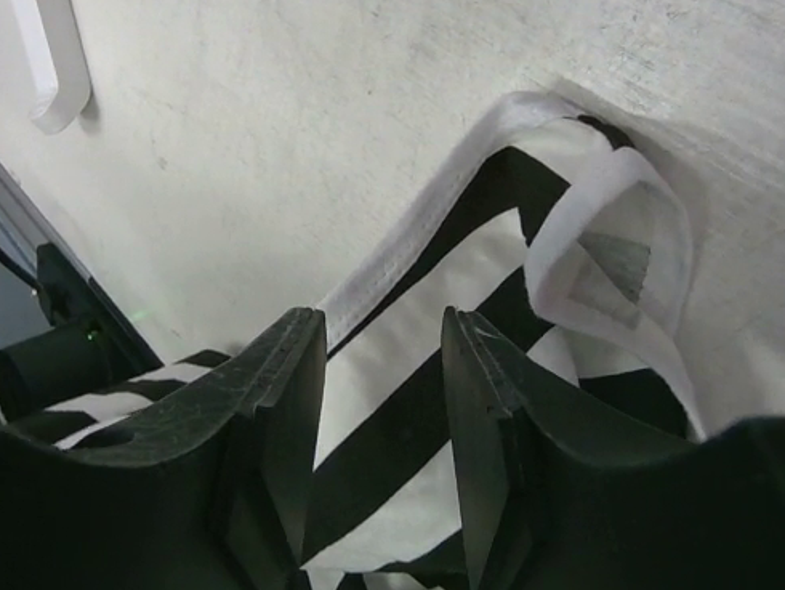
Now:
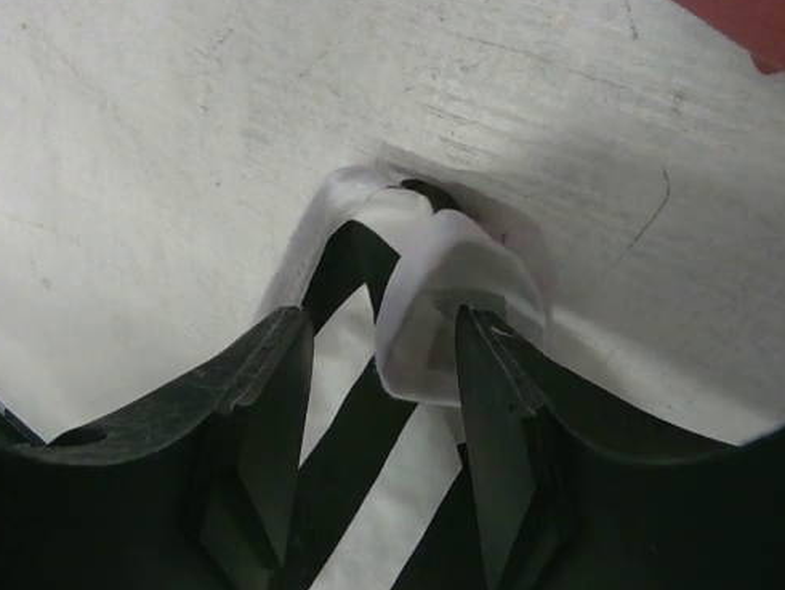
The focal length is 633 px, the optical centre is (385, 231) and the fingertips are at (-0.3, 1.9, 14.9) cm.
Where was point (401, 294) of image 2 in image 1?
[570, 223]
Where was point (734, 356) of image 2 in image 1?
out of view
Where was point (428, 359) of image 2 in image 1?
[571, 291]
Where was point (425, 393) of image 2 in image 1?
[563, 319]
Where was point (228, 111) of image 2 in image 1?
[400, 21]
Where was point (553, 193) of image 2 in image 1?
[733, 154]
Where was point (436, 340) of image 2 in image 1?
[579, 277]
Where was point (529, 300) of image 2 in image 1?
[678, 257]
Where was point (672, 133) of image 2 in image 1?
out of view
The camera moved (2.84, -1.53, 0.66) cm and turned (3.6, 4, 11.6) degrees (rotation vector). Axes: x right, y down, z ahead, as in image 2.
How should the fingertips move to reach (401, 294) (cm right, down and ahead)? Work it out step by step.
In image 1: (570, 223)
Lens distortion: small
Corrected for the turn = (570, 223) rotated by (-3.6, -4, -11.6) degrees = (522, 230)
Parallax in x = 522 - 401 = 121 px
Pixels from centre = 522 - 385 = 137 px
Depth = (focal length × move right - pixels from centre × move ahead) / parallax = (633 × 2.84 - 137 × 0.66) / 121 = (1797.72 - 90.42) / 121 = 1707.3 / 121 = 14.1 cm
Right of the camera = (x - centre x) × depth / focal length = (401 - 385) × 14.1 / 633 = 0.4 cm
Down from the camera = (y - centre y) × depth / focal length = (294 - 231) × 14.1 / 633 = 1.4 cm
Offset = (right, down, depth) - fingertips = (0.4, 1.4, 14.1) - (-0.3, 1.9, 14.9) = (0.7, -0.5, -0.8) cm
Between the fingers? yes
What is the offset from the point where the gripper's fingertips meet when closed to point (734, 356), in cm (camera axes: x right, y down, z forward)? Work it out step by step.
In image 1: out of view, so can't triangulate
Depth ≈ 14.1 cm
Right of the camera = (x - centre x) × depth / focal length = (734 - 385) × 14.1 / 633 = 7.8 cm
Down from the camera = (y - centre y) × depth / focal length = (356 - 231) × 14.1 / 633 = 2.8 cm
Offset = (right, down, depth) - fingertips = (7.8, 2.8, 14.1) - (-0.3, 1.9, 14.9) = (8.1, 0.9, -0.8) cm
Between the fingers? no
